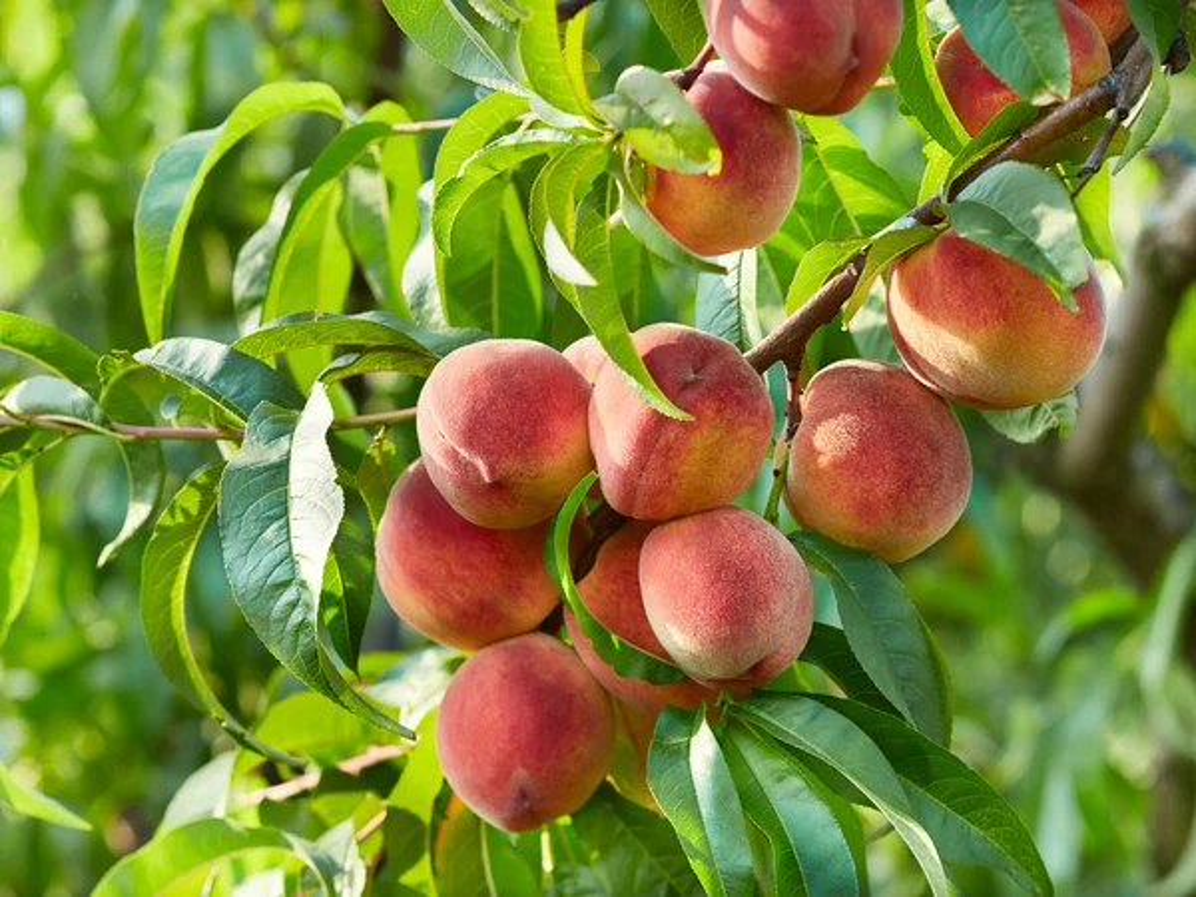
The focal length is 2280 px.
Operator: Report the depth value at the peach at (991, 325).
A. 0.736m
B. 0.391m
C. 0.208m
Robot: A
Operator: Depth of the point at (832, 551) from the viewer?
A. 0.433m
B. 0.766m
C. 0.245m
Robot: B
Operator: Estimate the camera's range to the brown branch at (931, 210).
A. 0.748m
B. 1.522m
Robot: A
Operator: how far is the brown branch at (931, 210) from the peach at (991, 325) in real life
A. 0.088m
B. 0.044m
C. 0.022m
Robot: B
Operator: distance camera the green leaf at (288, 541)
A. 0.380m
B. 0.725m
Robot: B
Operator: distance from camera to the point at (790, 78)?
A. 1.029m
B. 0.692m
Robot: B
